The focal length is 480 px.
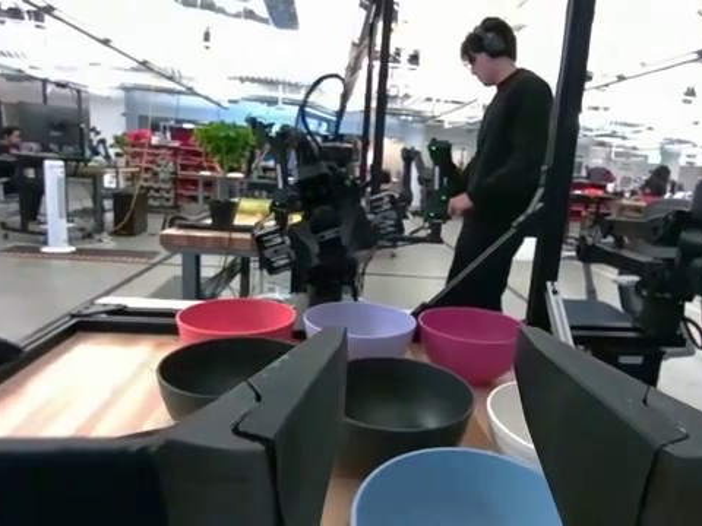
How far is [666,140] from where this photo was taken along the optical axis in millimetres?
4596

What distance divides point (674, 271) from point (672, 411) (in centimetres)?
90.0

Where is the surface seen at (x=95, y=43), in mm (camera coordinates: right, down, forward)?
(-2670, -2320, 5254)

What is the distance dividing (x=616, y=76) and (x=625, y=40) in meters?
0.331

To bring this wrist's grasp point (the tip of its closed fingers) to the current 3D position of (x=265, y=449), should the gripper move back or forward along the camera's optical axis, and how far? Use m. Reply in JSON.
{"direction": "back", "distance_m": 0.047}

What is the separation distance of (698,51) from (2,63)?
7081mm

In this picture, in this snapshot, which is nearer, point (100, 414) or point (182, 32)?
point (100, 414)

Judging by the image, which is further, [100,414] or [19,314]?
[19,314]

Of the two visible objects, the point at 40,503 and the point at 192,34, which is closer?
the point at 40,503

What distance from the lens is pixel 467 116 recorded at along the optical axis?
4997mm

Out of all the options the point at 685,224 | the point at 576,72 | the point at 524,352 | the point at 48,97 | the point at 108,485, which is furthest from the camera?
the point at 48,97

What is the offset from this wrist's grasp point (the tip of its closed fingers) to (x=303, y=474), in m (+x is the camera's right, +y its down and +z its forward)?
(-0.028, 0.013, -0.033)

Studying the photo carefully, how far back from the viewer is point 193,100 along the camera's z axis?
17.776 feet

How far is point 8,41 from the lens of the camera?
5.303 meters

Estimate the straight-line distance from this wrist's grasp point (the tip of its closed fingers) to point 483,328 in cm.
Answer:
62.8

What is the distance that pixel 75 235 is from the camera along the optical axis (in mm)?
6023

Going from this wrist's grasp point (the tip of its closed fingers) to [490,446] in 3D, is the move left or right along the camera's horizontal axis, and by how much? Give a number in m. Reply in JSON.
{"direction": "right", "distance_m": 0.126}

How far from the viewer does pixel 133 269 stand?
481.8cm

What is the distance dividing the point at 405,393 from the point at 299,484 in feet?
1.463

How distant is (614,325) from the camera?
2.790ft

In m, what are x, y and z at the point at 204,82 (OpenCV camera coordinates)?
(-1.571, -1.952, 5.294)

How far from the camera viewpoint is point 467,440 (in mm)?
490

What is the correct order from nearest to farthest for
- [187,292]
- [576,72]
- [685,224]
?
[576,72]
[685,224]
[187,292]

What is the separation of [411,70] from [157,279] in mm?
3238

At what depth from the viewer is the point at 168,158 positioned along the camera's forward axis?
18.425 ft

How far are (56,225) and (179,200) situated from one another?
127.9 cm

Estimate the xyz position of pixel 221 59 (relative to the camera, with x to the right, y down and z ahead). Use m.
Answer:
(-1.362, -2.174, 5.200)
